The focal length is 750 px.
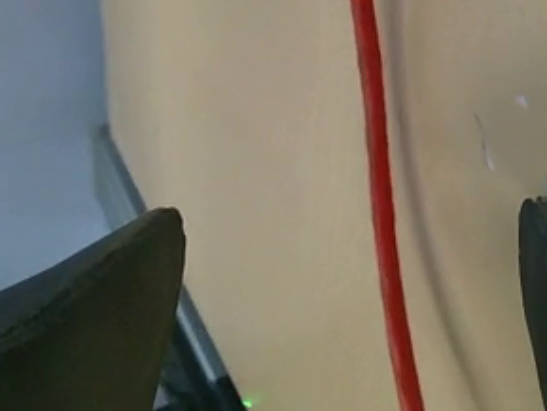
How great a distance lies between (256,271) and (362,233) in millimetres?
109

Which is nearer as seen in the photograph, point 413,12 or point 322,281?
point 413,12

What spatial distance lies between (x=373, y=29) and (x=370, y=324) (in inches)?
3.97

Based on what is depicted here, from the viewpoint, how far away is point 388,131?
0.20m

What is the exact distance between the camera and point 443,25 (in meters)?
0.17

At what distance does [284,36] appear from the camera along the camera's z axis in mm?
254

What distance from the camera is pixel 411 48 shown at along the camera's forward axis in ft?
0.59

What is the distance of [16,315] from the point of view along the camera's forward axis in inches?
3.83

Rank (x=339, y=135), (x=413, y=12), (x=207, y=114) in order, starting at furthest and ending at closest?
(x=207, y=114) → (x=339, y=135) → (x=413, y=12)

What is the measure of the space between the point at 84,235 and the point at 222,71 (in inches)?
16.39

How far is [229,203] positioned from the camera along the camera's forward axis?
0.35 m

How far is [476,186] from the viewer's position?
16.8 cm

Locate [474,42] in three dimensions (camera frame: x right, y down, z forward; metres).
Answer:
(0.044, -0.035, 0.157)

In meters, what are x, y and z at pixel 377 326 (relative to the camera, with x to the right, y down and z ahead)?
(0.032, 0.037, 0.233)

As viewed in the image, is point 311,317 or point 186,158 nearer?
point 311,317

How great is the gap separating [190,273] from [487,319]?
0.29m

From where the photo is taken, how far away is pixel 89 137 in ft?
2.12

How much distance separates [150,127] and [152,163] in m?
0.03

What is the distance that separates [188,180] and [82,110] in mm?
247

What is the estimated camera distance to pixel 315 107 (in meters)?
0.24

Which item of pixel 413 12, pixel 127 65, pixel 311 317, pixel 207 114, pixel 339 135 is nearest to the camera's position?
pixel 413 12

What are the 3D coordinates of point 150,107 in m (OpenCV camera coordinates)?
(-0.074, -0.061, 0.467)

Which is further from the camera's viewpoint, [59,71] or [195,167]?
[59,71]
